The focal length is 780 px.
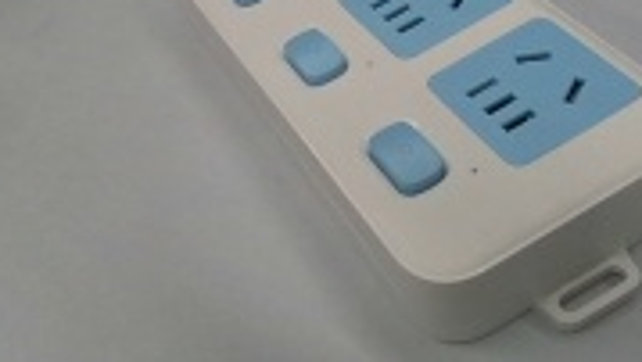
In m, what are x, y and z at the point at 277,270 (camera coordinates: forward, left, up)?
(0.201, 0.012, -0.023)

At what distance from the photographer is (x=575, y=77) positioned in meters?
0.181

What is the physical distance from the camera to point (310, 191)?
21.4 cm

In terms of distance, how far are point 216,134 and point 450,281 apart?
0.329ft

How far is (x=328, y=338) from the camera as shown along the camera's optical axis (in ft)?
0.613

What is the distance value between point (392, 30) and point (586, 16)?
0.065m

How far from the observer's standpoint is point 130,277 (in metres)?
0.209

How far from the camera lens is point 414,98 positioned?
187mm

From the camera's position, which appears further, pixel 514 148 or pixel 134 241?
pixel 134 241

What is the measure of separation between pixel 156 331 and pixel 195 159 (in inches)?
2.20

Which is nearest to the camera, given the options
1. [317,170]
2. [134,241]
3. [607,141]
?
[607,141]

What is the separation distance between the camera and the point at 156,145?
0.237 meters

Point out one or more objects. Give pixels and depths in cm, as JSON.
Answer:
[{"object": "strip", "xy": [428, 77], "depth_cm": 19.1}]

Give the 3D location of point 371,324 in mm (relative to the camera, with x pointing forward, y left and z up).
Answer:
(187, -11, -33)

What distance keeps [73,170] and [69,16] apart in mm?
81

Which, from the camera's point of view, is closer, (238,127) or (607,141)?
(607,141)

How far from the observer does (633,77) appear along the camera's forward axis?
178mm

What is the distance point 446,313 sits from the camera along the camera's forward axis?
6.61 inches
